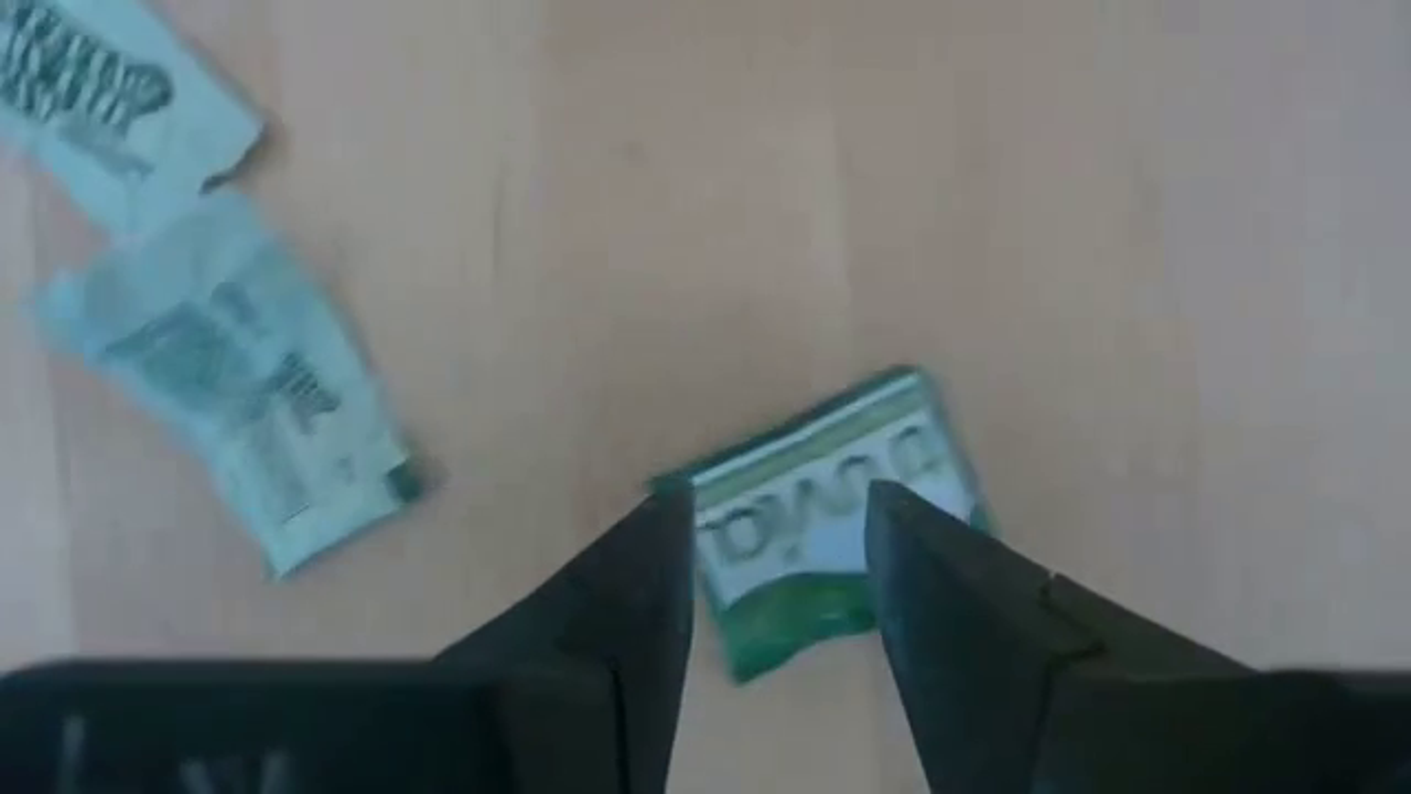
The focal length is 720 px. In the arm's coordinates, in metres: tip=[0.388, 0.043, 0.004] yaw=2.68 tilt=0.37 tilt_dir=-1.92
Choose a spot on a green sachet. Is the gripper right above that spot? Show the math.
Green sachet: at (781, 486)
Where the gripper would land: (768, 504)
Gap right in the picture ≈ 0.003 m
Gap up in the picture ≈ 0.004 m
Picture right, in the arm's axes = (cos(yaw), sin(yaw)) = (cos(2.68), sin(2.68)) = (-0.895, 0.445)
Picture up, in the arm's axes = (-sin(yaw), cos(yaw)) = (-0.445, -0.895)
Move = gap right * picture right + gap up * picture up = 0.003 * (-0.895, 0.445) + 0.004 * (-0.445, -0.895) = (-0.004, -0.002) m
Goal = tip + move = (0.388, 0.043) + (-0.004, -0.002) = (0.384, 0.041) m
Length of the move = sqrt((-0.004)^2 + (-0.002)^2) = 0.004 m
Lined up (within 0.02 m)? 0.004 < 0.02, so yes
